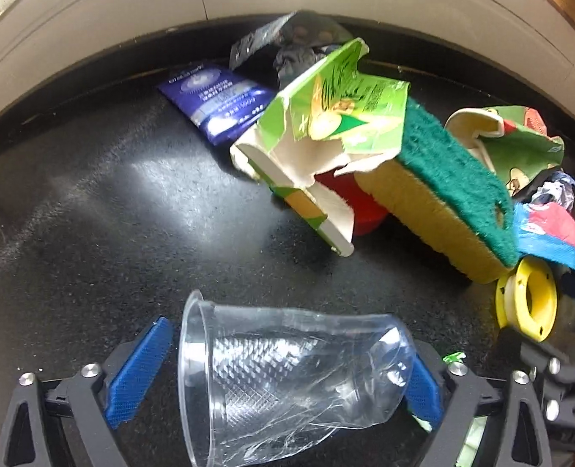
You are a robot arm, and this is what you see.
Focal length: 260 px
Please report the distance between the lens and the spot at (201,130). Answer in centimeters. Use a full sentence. The z-distance from the camera to the spot at (201,130) is 14.7 cm.
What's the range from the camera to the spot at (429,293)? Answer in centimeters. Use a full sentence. The distance between the lens and the spot at (429,293) is 12.2 cm.
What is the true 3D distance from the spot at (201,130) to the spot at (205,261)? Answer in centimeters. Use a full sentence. Measured point to point, the spot at (201,130) and the spot at (205,261) are 8.2 cm apart.
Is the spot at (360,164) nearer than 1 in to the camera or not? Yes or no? No.
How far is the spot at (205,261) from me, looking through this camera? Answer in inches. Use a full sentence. Looking through the camera, the spot at (205,261) is about 5.0 in away.
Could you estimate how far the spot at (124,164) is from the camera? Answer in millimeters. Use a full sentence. Measured from the camera, the spot at (124,164) is 153 mm away.
